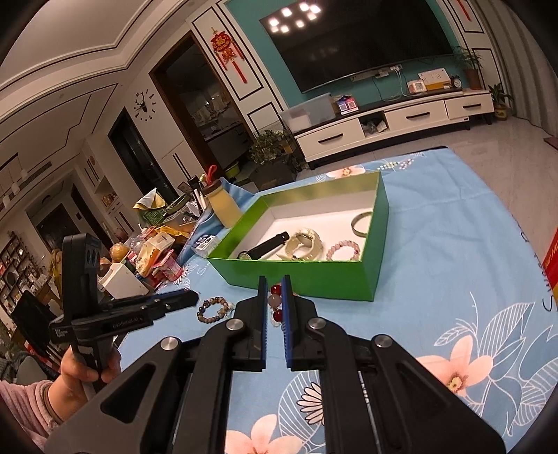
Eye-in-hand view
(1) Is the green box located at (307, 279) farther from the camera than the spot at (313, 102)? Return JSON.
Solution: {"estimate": false}
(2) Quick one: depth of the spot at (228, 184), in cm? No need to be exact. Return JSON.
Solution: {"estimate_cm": 68}
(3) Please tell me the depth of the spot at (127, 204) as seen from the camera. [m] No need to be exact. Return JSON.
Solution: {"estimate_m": 3.20}
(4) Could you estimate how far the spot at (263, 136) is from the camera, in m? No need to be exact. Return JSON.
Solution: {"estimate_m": 2.02}
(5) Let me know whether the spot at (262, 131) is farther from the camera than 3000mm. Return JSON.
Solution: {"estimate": false}
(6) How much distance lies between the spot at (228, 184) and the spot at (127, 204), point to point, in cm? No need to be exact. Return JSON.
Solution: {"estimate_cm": 357}
